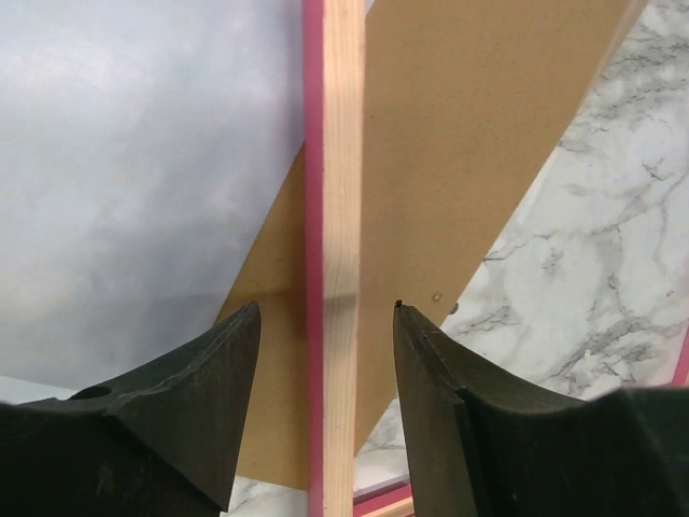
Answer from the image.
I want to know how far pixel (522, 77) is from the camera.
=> 19.0 cm
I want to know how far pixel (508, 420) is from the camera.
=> 3.9 cm
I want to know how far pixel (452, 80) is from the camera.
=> 17.6 cm
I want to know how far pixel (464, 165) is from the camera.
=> 19.1 cm
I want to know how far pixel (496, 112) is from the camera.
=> 19.0 cm
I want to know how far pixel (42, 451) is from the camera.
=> 3.5 cm
